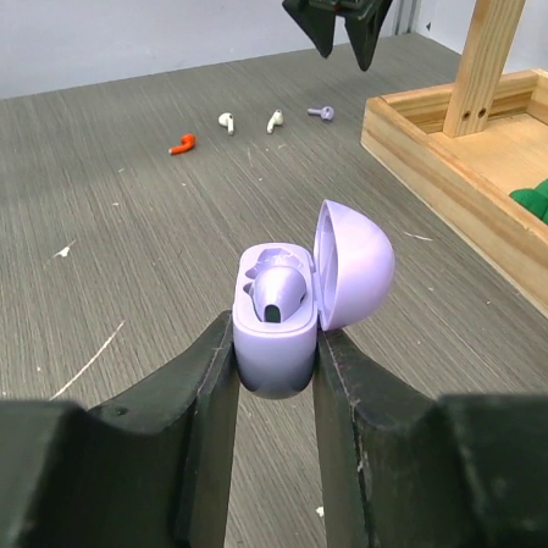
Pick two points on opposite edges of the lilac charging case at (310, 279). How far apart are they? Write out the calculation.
True span: about 4.6 cm
Endpoints: (237, 359), (367, 219)
Span in pixels = sqrt((367 - 237)^2 + (359 - 219)^2) = 191 px
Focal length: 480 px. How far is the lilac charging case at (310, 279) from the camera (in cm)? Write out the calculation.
Distance = focal length * true span / span in pixels = 480 * 4.6 / 191 = 11.6 cm
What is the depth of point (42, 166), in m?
0.472
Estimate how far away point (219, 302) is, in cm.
34.8
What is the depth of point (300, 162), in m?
0.486
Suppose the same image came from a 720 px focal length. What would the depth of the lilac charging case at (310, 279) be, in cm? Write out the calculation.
Distance = focal length * true span / span in pixels = 720 * 4.6 / 191 = 17.3 cm
